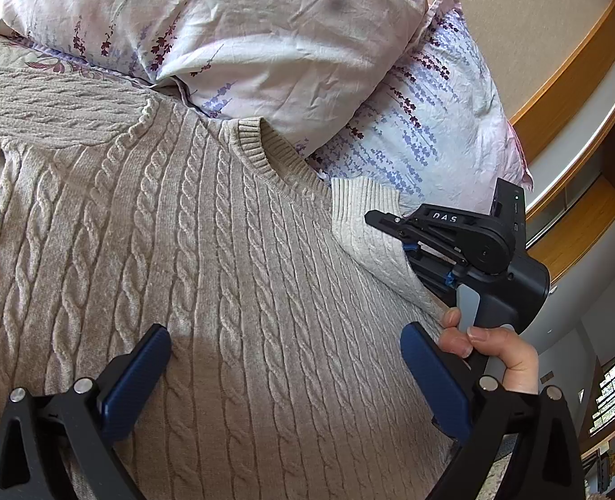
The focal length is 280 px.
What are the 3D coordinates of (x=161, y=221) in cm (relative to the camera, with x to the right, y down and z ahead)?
(-8.2, -1.6, 14.0)

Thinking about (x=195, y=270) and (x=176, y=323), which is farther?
(x=195, y=270)

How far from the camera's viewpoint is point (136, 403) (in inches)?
2.58

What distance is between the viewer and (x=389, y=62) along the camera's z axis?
0.909 ft

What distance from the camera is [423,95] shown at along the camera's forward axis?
12.88 inches

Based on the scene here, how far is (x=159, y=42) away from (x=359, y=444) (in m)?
0.37

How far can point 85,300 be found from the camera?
0.08m

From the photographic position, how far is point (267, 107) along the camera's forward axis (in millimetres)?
260

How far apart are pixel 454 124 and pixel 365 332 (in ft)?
1.11

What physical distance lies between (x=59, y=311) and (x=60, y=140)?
0.12 metres

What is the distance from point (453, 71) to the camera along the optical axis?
0.32 m

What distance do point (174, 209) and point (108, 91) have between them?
146 mm

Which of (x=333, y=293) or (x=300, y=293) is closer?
(x=300, y=293)

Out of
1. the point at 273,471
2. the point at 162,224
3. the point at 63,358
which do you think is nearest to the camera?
the point at 63,358

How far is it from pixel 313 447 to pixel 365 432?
0.05m

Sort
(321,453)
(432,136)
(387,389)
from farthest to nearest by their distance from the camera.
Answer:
(432,136) > (387,389) > (321,453)

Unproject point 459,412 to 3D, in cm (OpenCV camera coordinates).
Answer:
(4.4, 4.6, 6.0)

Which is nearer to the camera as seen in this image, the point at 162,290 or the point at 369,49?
the point at 162,290

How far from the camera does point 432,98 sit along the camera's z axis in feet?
1.08

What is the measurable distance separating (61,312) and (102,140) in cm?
12.6

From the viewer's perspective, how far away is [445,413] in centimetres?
6.6

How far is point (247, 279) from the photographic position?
0.17 metres

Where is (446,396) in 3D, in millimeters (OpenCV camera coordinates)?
(44, 44, 68)
